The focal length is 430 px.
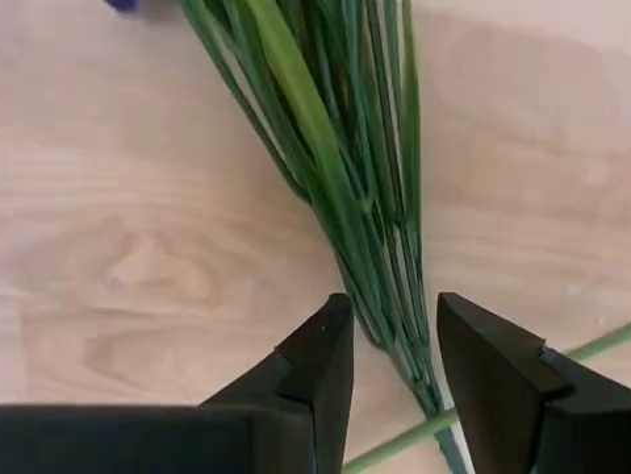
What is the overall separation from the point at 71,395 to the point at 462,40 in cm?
16.0

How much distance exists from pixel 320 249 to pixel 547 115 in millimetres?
72

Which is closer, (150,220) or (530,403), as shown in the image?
(530,403)

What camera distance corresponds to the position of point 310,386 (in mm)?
61

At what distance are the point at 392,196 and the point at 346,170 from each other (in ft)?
0.049

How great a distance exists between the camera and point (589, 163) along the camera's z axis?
11.3cm

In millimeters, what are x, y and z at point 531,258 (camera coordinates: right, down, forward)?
(66, 7, 125)

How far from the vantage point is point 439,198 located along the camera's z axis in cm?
11.8

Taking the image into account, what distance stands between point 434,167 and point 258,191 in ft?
0.160

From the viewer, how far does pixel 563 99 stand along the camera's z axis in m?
0.107

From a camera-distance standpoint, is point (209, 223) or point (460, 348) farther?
point (209, 223)

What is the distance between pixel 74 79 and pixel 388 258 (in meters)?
0.093

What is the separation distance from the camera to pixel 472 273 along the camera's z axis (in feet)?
0.417

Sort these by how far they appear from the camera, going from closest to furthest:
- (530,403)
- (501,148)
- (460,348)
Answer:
(530,403) → (460,348) → (501,148)

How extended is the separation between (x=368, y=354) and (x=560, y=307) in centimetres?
6.5

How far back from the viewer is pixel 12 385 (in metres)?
0.145

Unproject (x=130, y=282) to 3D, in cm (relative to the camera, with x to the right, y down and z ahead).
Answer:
(-5.4, 1.3, 13.0)

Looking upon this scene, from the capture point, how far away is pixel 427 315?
0.133 metres

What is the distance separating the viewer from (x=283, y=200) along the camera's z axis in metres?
0.120

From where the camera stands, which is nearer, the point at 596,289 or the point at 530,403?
the point at 530,403

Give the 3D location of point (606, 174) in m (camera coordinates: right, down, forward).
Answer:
(0.083, -0.018, 0.114)

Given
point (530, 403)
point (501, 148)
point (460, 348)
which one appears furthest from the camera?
point (501, 148)

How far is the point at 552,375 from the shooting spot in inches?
2.35
